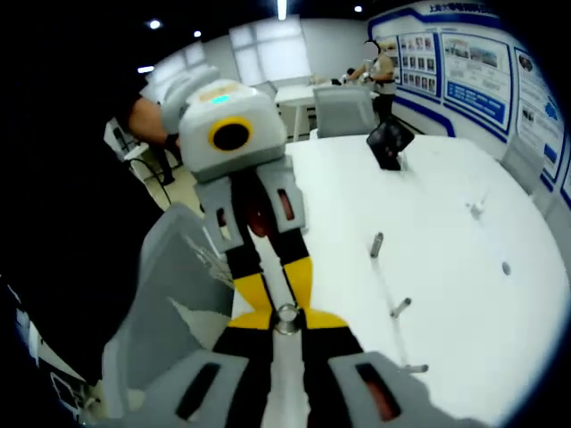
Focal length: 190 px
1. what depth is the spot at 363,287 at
Its depth is about 0.273 metres.
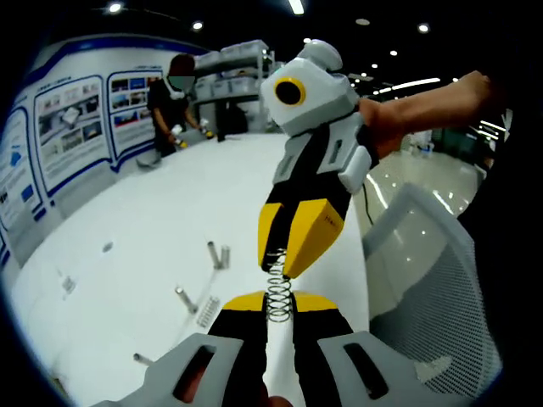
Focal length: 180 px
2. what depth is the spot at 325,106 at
Its depth is about 0.124 metres.
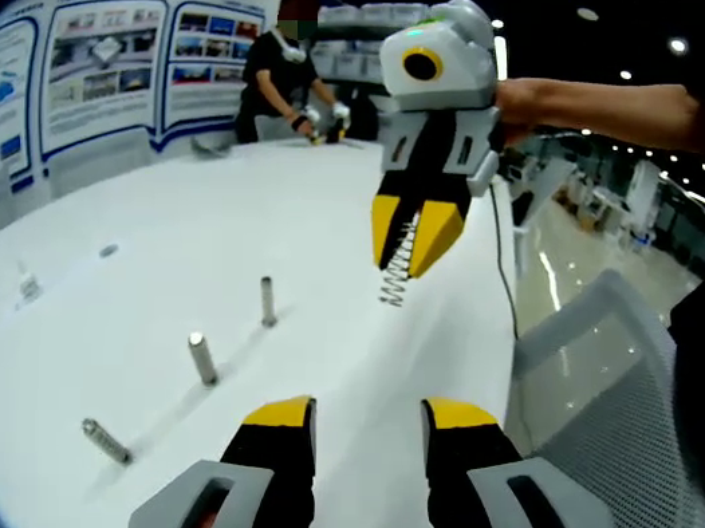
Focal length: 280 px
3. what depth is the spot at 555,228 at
Its depth is about 3.429 metres.
